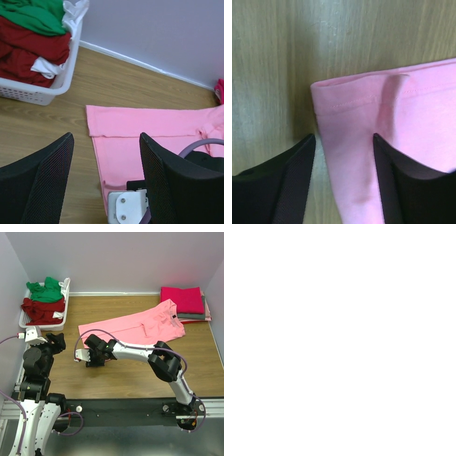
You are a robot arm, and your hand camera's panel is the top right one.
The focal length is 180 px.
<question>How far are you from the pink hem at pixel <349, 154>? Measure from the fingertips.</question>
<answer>2.5 centimetres</answer>
